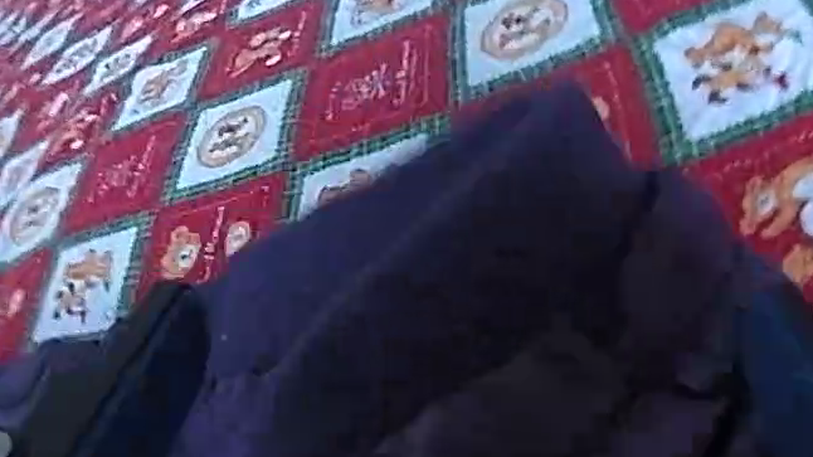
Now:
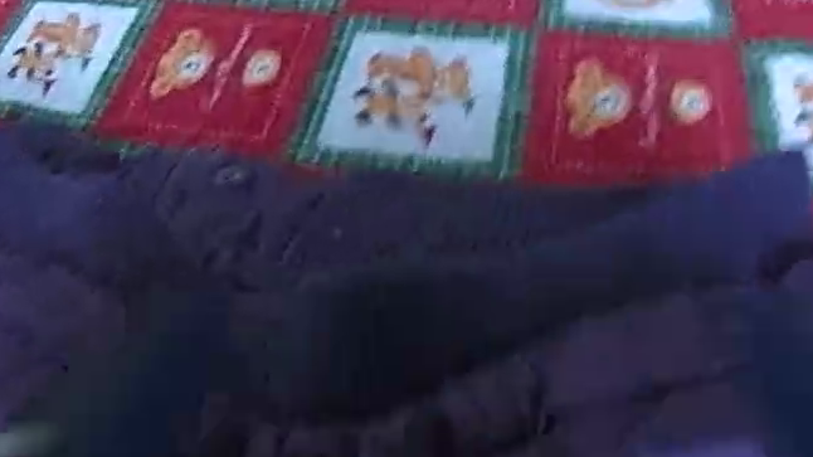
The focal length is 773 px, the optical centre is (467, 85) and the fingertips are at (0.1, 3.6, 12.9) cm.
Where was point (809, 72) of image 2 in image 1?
[698, 36]
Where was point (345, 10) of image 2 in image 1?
[293, 161]
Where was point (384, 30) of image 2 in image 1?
[326, 166]
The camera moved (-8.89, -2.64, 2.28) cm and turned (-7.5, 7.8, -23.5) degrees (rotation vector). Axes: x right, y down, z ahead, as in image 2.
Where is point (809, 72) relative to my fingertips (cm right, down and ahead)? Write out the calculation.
In image 1: (698, 36)
Lens distortion: too large to triangulate
Estimated depth ≈ 33.4 cm
Right of the camera ≈ 15.9 cm
Down from the camera ≈ -0.6 cm
Offset = (right, down, depth) − fingertips = (15.9, -0.6, 33.4) − (0.1, 3.6, 12.9) = (15.8, -4.2, 20.5) cm
Would closing now pinch that exact spot? no
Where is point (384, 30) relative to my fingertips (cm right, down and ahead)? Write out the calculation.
In image 1: (326, 166)
Lens distortion: small
With the camera's turn undone = (326, 166) rotated by (7.5, -7.8, 23.5) degrees = (216, -19)
Parallax in x = 216 − 384 = -168 px
Pixels from centre = 216 − 467 = -251 px
Depth = (focal length × move right − pixels from centre × move ahead) / parallax = (773 × (-8.89) − (-251) × 2.28) / (-168) = (-6871.97 − (-572.28)) / (-168) = -6299.69 / (-168) = 37.5 cm
Right of the camera = (x − centre x) × depth / focal length = (384 − 467) × 37.5 / 773 = -4.0 cm
Down from the camera = (y − centre y) × depth / focal length = (30 − 85) × 37.5 / 773 = -2.7 cm
Offset = (right, down, depth) − fingertips = (-4.0, -2.7, 37.5) − (0.1, 3.6, 12.9) = (-4.1, -6.3, 24.6) cm
Would closing now pinch that exact spot? no
